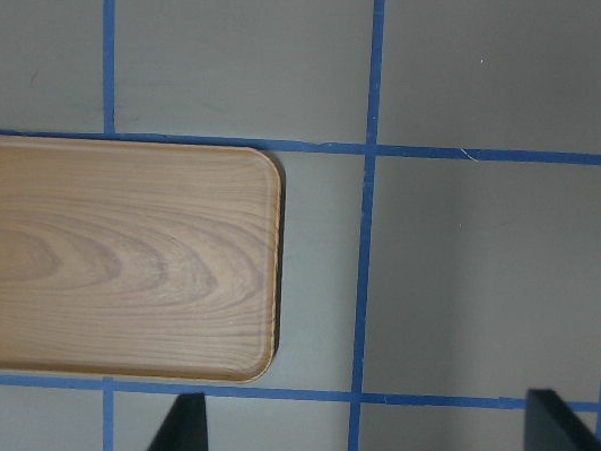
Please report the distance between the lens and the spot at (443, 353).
~50.6 cm
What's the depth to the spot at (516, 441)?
~51.4 cm
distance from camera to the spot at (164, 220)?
~50.0 cm
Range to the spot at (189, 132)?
~49.0 cm
